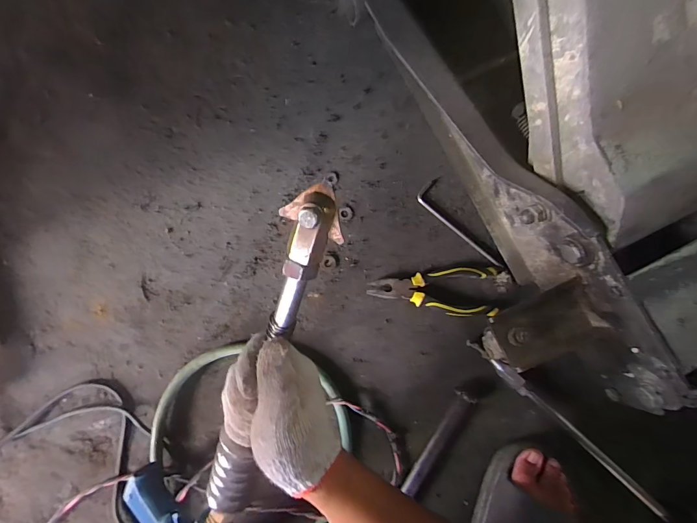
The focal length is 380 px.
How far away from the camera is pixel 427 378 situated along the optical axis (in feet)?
1.814

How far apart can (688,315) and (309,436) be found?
40.1 cm

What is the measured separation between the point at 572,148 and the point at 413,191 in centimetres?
24.2

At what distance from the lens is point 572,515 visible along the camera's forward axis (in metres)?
0.503

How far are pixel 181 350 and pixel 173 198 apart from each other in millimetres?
237

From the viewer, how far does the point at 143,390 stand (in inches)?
22.33

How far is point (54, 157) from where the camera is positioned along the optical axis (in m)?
0.606

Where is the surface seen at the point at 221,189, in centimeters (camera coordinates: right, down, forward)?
(-20.0, -11.4, 60.4)

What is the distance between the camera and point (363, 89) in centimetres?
64.0

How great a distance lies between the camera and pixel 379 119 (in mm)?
635

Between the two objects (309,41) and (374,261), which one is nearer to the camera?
(374,261)

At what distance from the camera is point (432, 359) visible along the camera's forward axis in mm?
570

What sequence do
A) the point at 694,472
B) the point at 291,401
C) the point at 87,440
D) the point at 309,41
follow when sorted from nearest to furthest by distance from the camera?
the point at 291,401 < the point at 694,472 < the point at 87,440 < the point at 309,41

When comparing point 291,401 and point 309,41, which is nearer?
point 291,401

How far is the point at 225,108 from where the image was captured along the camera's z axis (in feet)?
2.068

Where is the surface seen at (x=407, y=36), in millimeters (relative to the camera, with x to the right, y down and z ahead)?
(86, -329, 559)

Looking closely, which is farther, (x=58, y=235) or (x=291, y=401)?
(x=58, y=235)

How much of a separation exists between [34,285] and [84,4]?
495 mm

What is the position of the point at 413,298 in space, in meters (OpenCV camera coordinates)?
(0.098, 0.055, 0.576)

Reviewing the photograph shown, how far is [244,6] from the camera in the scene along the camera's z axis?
2.178 feet

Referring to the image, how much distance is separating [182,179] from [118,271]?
0.172 meters

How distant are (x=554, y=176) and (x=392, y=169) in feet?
0.809

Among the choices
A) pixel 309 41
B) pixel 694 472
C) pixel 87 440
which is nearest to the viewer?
pixel 694 472
